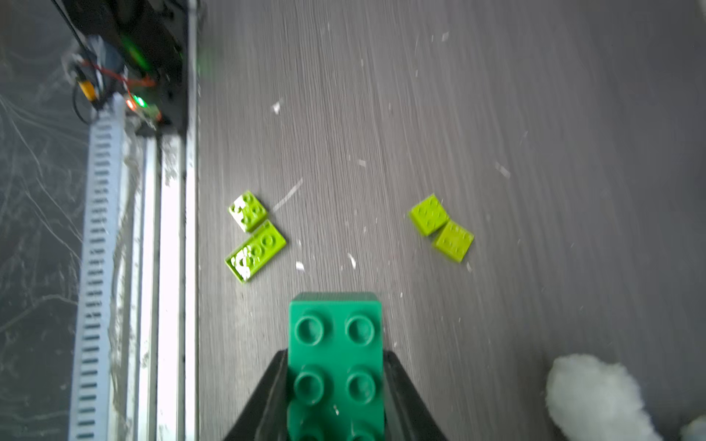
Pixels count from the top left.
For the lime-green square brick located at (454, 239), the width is 3.4 centimeters.
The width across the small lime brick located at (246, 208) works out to 3.9 centimeters.
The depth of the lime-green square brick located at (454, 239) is 27.2 centimeters.
